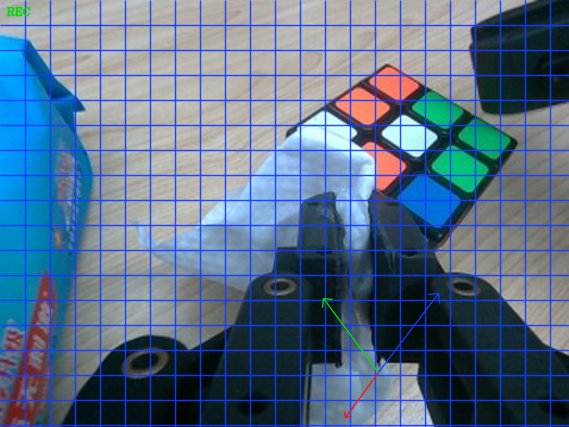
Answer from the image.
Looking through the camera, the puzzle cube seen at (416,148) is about 12.5 cm away.
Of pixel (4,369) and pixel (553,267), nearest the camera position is pixel (4,369).
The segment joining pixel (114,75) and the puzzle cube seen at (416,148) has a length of 16.9 cm.
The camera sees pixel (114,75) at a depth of 21.3 cm.
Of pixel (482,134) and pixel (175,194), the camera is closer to pixel (482,134).
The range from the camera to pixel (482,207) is 17.8 cm.
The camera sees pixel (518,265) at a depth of 16.1 cm.
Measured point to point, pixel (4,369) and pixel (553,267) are 19.6 cm apart.
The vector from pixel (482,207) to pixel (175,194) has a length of 14.2 cm.
